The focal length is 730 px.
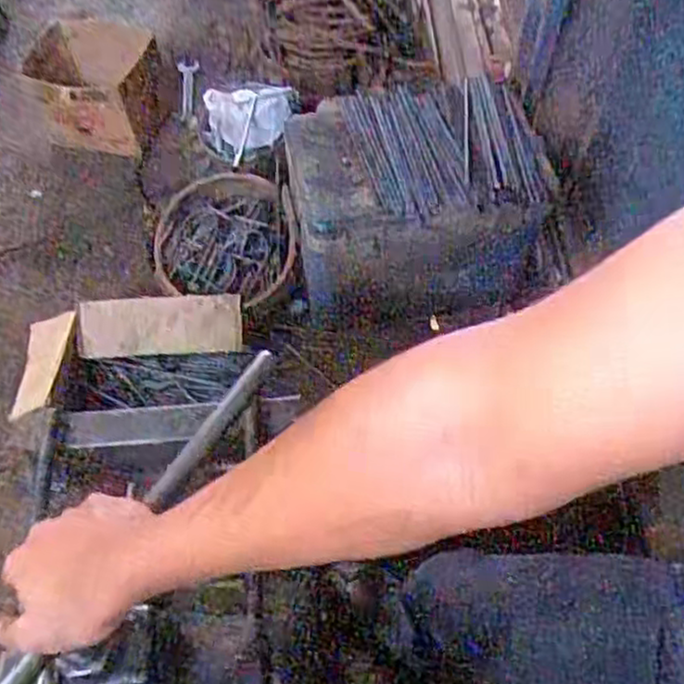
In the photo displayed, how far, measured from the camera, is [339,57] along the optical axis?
2.091 meters

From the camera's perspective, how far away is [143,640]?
1.977ft

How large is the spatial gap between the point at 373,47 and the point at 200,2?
73.2cm

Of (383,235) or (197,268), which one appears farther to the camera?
(197,268)

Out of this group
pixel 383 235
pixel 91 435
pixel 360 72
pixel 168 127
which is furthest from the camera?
pixel 360 72

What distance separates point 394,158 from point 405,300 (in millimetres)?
295

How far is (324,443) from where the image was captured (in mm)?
324

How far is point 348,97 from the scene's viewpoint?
145.2 cm

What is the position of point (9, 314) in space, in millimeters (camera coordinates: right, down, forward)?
(-806, -66, 1769)

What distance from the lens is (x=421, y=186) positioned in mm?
1331

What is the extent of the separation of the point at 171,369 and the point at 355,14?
120.9cm

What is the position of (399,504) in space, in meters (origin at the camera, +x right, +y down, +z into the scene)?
(0.025, 0.072, 0.322)

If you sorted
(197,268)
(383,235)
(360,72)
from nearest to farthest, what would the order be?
(383,235), (197,268), (360,72)

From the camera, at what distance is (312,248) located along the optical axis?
1473 millimetres

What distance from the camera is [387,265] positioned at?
1.451 metres

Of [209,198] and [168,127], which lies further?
[168,127]

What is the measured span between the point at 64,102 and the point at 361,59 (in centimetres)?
82.8

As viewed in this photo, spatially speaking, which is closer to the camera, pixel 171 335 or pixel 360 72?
pixel 171 335

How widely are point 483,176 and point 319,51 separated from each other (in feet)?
3.434

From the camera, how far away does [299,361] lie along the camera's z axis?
1.556 m

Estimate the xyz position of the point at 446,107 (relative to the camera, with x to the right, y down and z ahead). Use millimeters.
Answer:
(237, -534, 1659)

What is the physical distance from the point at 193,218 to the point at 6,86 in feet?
2.410

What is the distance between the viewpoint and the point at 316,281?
1544mm
